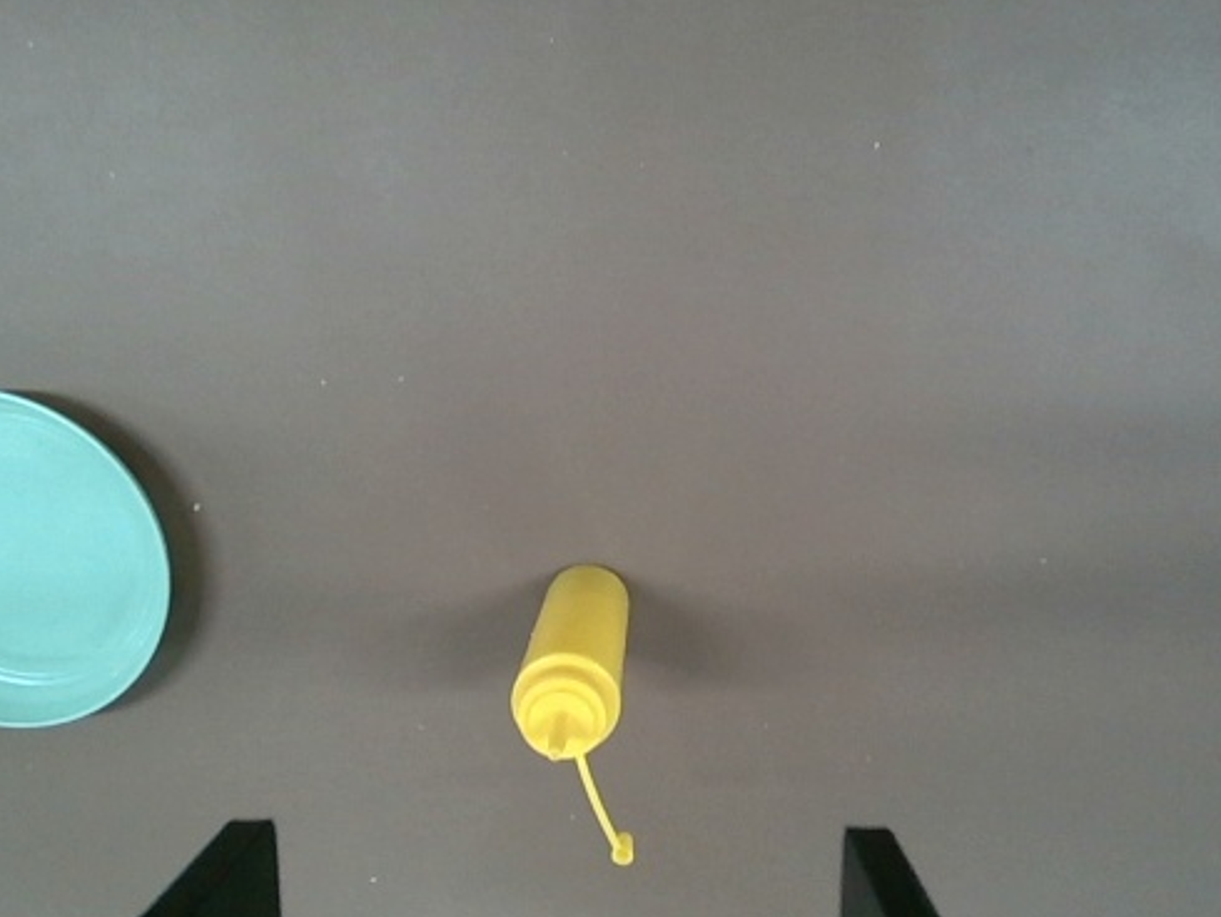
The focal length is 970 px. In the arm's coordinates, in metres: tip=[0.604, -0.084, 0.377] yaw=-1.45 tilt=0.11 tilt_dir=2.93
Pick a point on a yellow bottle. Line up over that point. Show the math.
Yellow bottle: pixel (569, 679)
Where the gripper would land: (631, 456)
Error right in the image ≈ -0.024 m
Error up in the image ≈ -0.071 m
Image right, in the arm's axes = (cos(yaw), sin(yaw)) = (cos(-1.45), sin(-1.45)) = (0.121, -0.993)
Image up, in the arm's axes = (-sin(yaw), cos(yaw)) = (0.993, 0.121)
Move = error right × image right + error up × image up = -0.024 × (0.121, -0.993) + (-0.071) × (0.993, 0.121) = (-0.073, 0.015) m
New position = tip + move = (0.604, -0.084) + (-0.073, 0.015) = (0.531, -0.069) m
Distance to move = √((-0.073)² + 0.015²) = 0.075 m
Lined up before moving (within 0.02 m)? 0.075 ≥ 0.02, so no
